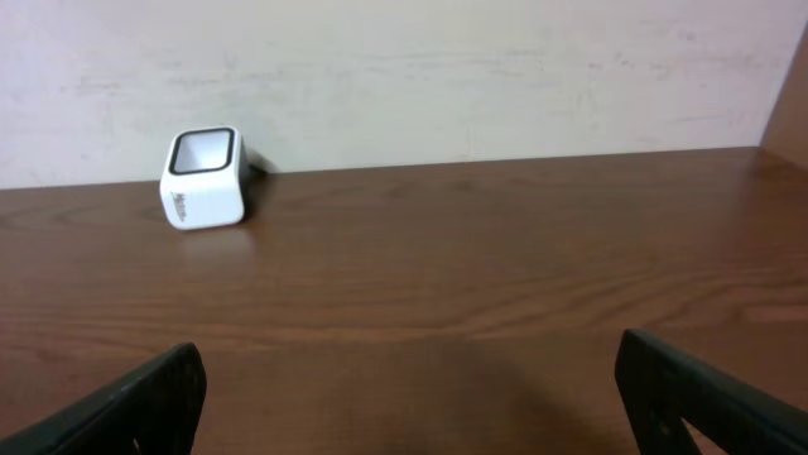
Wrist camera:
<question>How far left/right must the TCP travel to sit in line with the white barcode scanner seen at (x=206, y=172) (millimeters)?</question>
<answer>In the left-right direction, the white barcode scanner seen at (x=206, y=172) is displaced from the claw by 222 mm left.</answer>
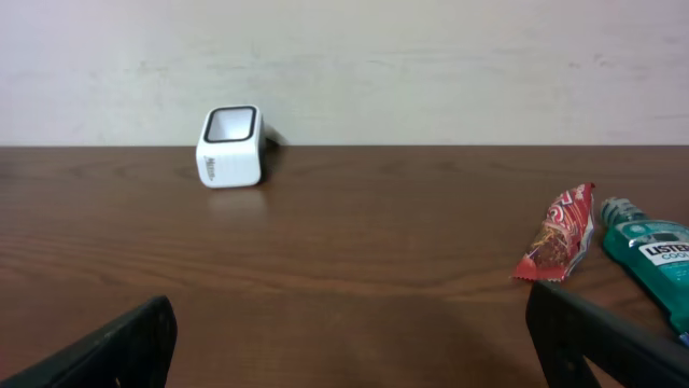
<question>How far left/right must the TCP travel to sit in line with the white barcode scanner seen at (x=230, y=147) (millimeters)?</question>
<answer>In the left-right direction, the white barcode scanner seen at (x=230, y=147) is displaced from the claw by 156 mm left.</answer>
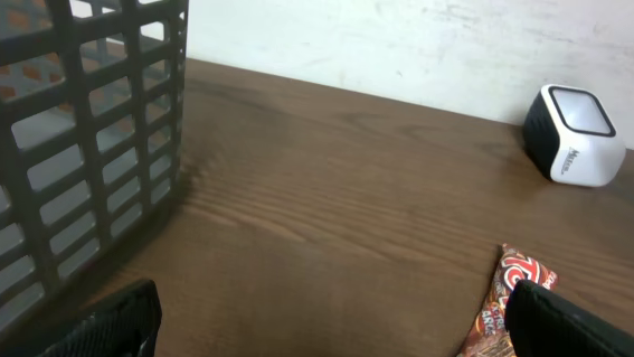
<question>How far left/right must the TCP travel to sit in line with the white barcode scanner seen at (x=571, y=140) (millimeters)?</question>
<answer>In the left-right direction, the white barcode scanner seen at (x=571, y=140) is displaced from the claw by 289 mm right.</answer>
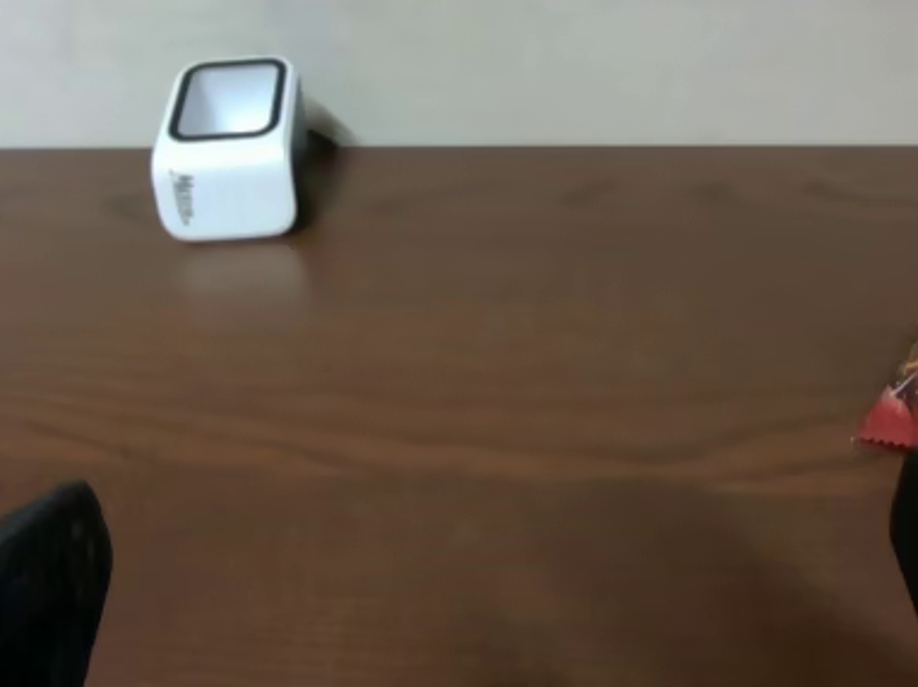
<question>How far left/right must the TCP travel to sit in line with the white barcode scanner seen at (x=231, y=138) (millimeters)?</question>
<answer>In the left-right direction, the white barcode scanner seen at (x=231, y=138) is displaced from the claw by 158 mm left.</answer>
